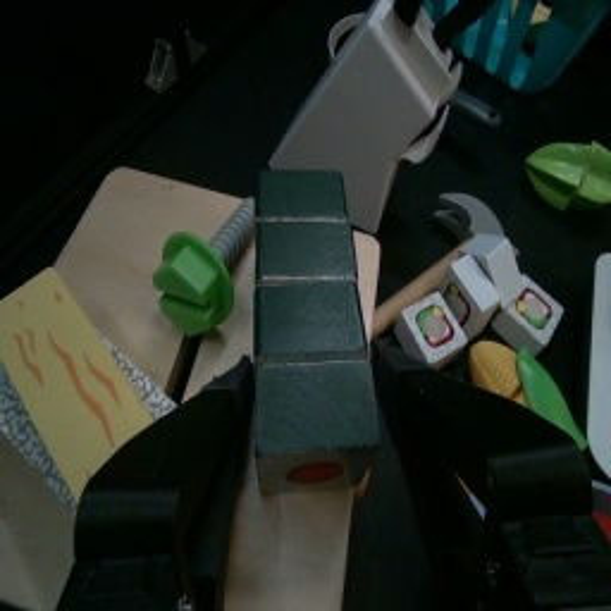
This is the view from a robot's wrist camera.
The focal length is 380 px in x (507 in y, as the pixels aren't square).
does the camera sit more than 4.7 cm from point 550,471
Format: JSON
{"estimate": true}

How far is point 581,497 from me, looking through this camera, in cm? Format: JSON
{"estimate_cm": 7.3}

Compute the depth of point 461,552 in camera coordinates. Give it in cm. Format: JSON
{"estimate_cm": 10.1}

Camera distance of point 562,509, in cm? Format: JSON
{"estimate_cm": 7.3}

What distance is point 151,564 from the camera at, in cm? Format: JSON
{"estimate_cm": 6.9}

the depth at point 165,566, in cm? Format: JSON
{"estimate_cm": 6.9}

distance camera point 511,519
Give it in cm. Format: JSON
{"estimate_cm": 7.2}

